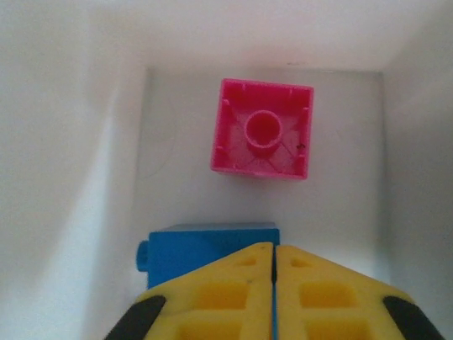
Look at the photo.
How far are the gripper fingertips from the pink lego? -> Around 4.8 centimetres, I'd say.
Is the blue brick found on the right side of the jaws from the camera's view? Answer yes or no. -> no
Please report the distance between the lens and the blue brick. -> 9.7 centimetres or so.
